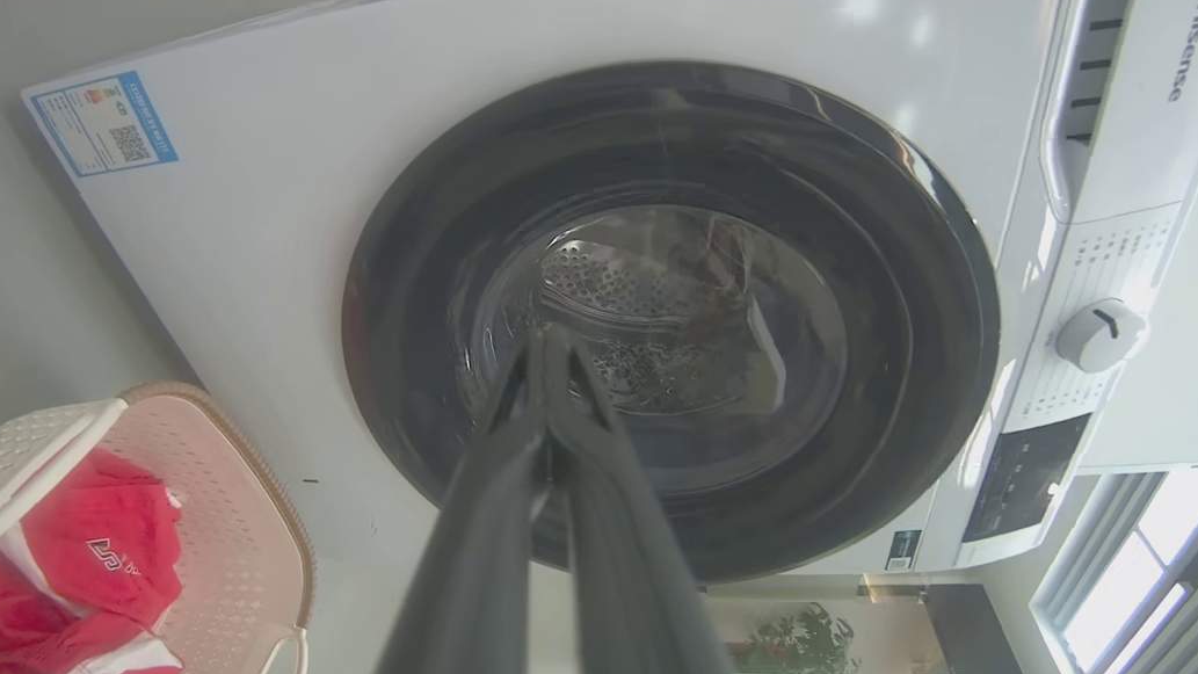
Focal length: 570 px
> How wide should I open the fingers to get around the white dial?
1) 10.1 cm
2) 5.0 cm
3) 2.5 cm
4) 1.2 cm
2) 5.0 cm
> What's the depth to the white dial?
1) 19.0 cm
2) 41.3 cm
2) 41.3 cm
